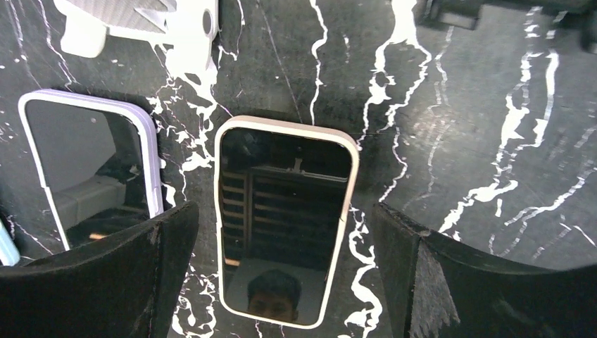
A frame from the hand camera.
The phone @ (286, 163): how wide (centimeters)?
Answer: 7.7 cm
